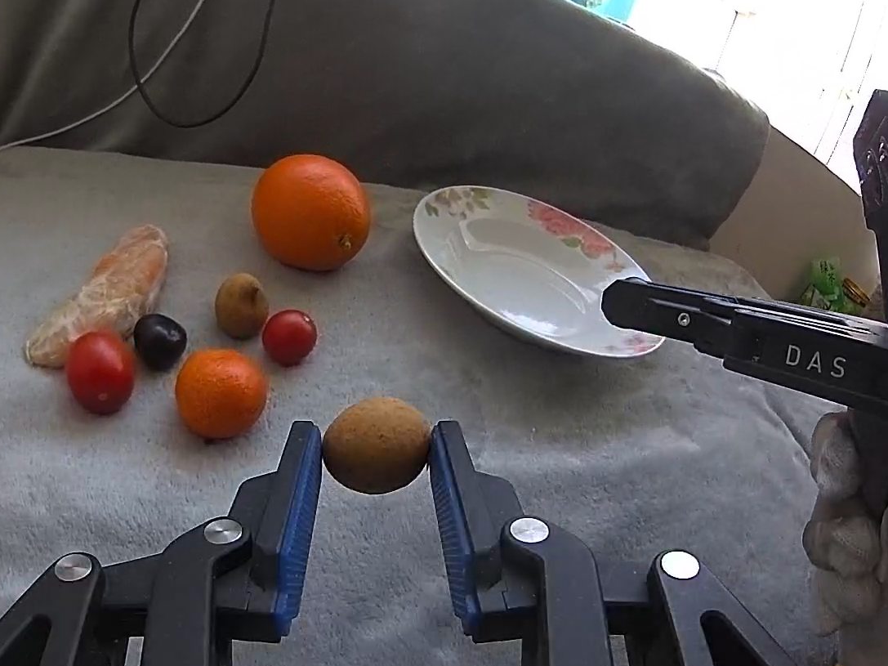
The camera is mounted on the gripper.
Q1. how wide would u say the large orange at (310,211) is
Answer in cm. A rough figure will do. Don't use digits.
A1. six centimetres

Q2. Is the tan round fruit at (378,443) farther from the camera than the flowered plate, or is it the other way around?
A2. the flowered plate

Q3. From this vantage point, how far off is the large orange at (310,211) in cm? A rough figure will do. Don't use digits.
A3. twenty-five centimetres

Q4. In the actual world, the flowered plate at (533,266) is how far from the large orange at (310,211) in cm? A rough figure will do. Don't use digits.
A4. seventeen centimetres

